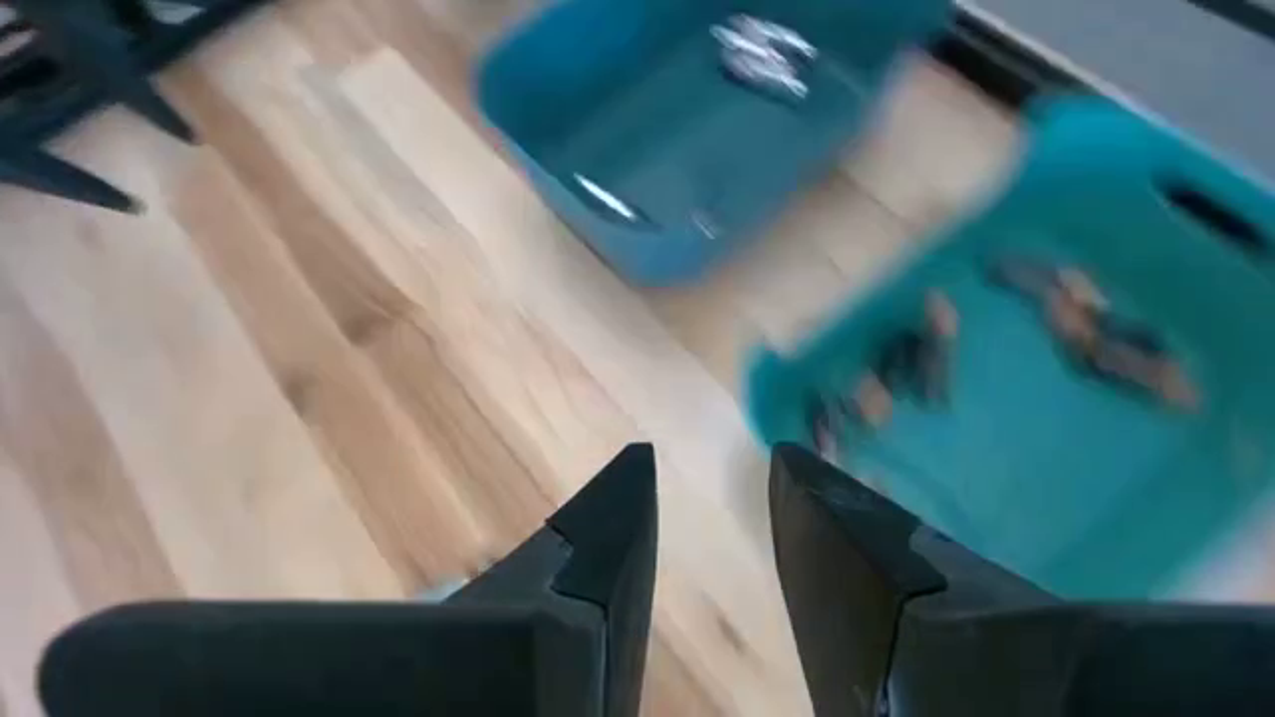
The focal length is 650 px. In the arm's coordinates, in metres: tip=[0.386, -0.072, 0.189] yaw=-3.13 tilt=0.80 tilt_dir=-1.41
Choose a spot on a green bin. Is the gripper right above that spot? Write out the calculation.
Green bin: at (1078, 359)
Going straight down, the gripper lands at: (739, 592)
Error right in the image ≈ 0.159 m
Error up in the image ≈ 0.097 m
Image right, in the arm's axes = (cos(yaw), sin(yaw)) = (cos(-3.13), sin(-3.13)) = (-1.000, -0.012)
Image up, in the arm's axes = (-sin(yaw), cos(yaw)) = (0.012, -1.000)
Move = error right × image right + error up × image up = 0.159 × (-1.000, -0.012) + 0.097 × (0.012, -1.000) = (-0.158, -0.099) m
New position = tip + move = (0.386, -0.072) + (-0.158, -0.099) = (0.228, -0.171) m
Distance to move = √((-0.158)² + (-0.099)²) = 0.186 m
Lined up (within 0.02 m)? 0.186 ≥ 0.02, so no
